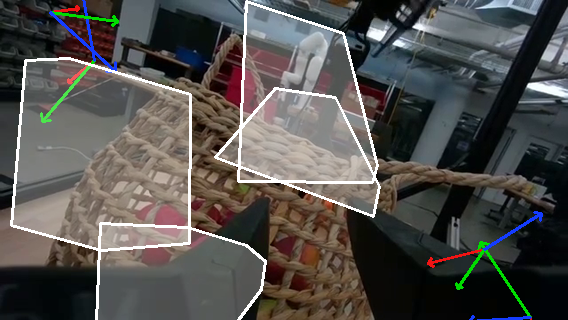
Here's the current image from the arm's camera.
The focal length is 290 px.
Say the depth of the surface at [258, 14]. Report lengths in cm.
432
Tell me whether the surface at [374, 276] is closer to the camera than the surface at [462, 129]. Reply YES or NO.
YES
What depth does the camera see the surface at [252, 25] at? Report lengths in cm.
435
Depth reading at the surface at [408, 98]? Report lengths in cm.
444
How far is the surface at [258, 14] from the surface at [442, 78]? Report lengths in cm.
296
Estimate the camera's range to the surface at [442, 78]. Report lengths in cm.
437
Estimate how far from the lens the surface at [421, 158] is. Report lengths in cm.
450
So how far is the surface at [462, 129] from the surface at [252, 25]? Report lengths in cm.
359
